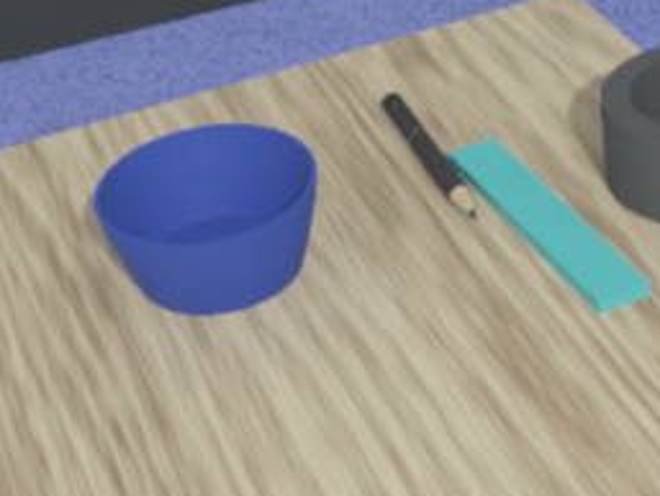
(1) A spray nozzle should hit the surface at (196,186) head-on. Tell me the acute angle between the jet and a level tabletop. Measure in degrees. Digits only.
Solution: 16
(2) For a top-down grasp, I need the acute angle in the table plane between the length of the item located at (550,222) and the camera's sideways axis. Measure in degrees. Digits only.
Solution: 67
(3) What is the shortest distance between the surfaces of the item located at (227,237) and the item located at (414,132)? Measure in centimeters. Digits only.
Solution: 7.2
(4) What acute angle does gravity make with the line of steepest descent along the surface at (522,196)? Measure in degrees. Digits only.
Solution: 90
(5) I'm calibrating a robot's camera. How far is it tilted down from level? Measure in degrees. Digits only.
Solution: 34
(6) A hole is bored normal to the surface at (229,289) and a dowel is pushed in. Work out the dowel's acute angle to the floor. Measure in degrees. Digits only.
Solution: 17
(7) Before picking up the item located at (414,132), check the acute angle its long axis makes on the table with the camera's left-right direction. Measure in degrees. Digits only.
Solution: 73
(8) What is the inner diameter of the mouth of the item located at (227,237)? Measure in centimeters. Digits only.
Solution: 10.5
